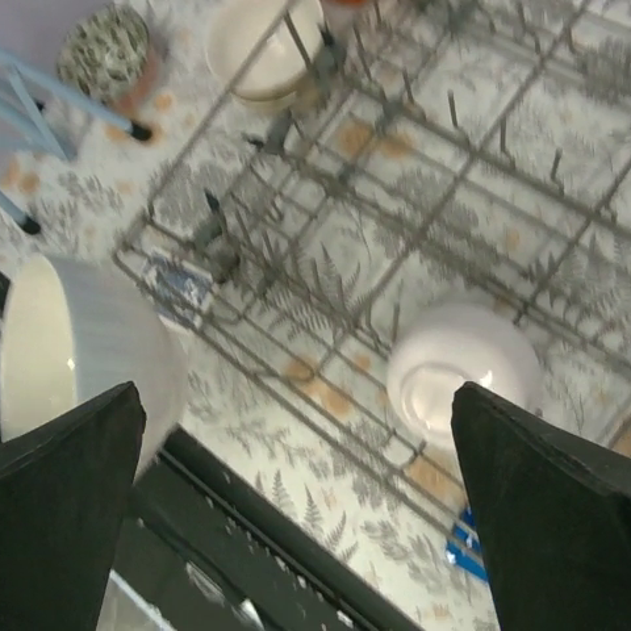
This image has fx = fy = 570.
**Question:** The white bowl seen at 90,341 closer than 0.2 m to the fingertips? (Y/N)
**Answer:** Y

